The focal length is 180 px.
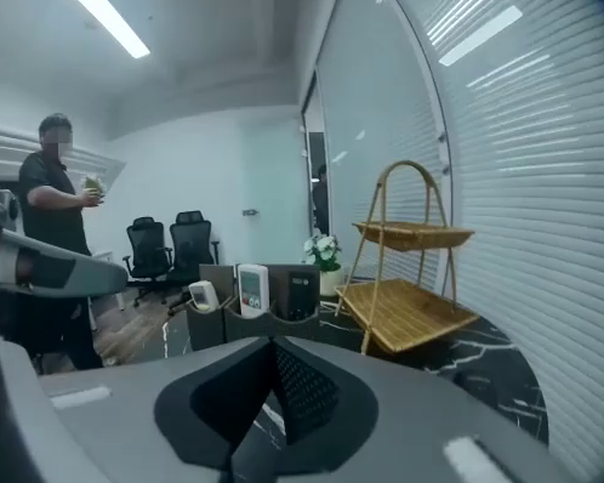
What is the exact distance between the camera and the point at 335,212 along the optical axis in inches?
57.39

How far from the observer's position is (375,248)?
0.913 meters

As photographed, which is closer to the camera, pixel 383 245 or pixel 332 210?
pixel 383 245

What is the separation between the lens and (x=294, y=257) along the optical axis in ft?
8.156

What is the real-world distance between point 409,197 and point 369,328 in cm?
55.1

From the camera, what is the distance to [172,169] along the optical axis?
2078 millimetres

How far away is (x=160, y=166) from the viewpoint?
2.042 m

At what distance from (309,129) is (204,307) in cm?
267.2

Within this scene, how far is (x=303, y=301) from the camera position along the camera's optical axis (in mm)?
301

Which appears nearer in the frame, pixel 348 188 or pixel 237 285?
pixel 237 285

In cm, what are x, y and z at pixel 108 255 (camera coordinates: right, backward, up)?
(-218.5, -141.3, -14.4)

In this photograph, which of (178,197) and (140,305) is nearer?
(140,305)

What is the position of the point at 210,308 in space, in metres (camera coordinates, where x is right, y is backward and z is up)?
(-0.165, -0.295, -0.124)

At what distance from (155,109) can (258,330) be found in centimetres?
343.2

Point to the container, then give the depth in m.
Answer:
(206, 328), 0.286 m

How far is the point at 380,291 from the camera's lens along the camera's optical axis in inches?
18.81

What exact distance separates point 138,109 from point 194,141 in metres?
1.292

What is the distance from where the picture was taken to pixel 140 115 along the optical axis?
6.126 feet
